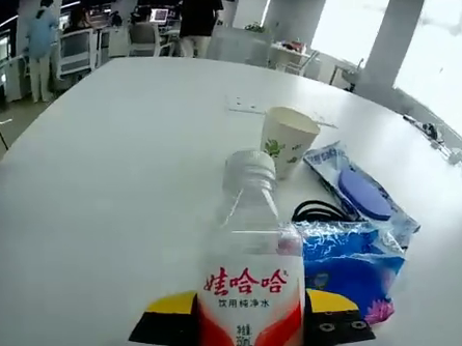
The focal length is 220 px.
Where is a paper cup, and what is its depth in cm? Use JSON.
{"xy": [290, 132], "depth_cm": 24.8}
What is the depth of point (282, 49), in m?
2.955
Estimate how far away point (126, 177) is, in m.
0.236
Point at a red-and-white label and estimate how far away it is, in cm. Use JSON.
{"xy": [250, 294], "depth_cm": 7.7}
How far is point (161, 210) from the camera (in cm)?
21.7
